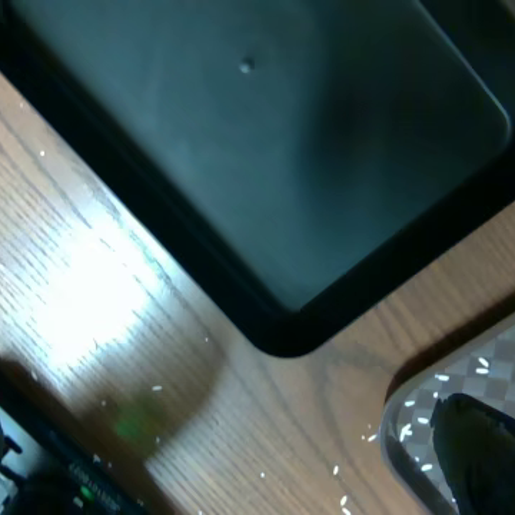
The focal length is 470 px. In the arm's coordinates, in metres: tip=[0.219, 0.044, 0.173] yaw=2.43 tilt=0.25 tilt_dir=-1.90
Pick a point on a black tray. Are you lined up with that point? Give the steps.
Black tray: at (312, 133)
Going straight down, the gripper lands at: (241, 247)
Error right in the picture: about 0.037 m
Error up in the picture: about 0.065 m
Picture right, in the arm's axes = (cos(yaw), sin(yaw)) = (cos(2.43), sin(2.43)) = (-0.757, 0.653)
Picture up, in the arm's axes = (-sin(yaw), cos(yaw)) = (-0.653, -0.757)
Move = error right * picture right + error up * picture up = 0.037 * (-0.757, 0.653) + 0.065 * (-0.653, -0.757) = (-0.070, -0.025) m
Goal = tip + move = (0.219, 0.044) + (-0.070, -0.025) = (0.149, 0.019) m
Distance to move = sqrt((-0.070)^2 + (-0.025)^2) = 0.074 m
Lined up (within 0.02 m)? 0.074 >= 0.02, so no
